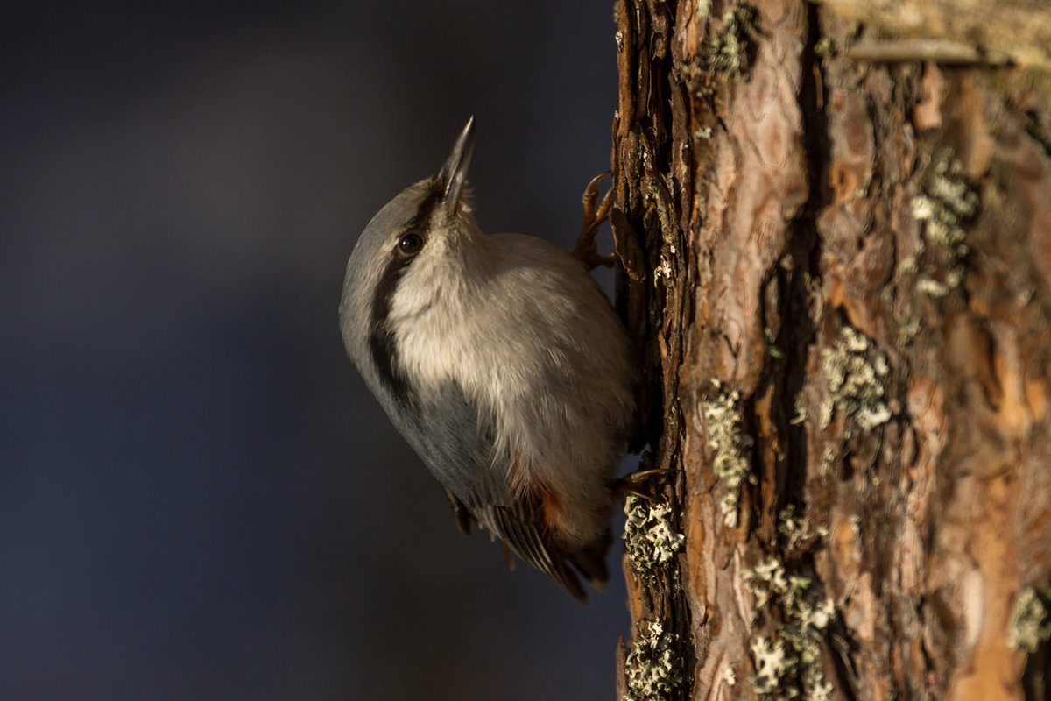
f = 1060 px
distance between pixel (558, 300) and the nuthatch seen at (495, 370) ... 1.9 cm
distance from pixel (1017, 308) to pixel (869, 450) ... 2.9 cm
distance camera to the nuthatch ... 21.7 cm
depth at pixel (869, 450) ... 15.9 cm
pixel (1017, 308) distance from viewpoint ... 14.7 cm
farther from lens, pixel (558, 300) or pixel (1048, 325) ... pixel (558, 300)
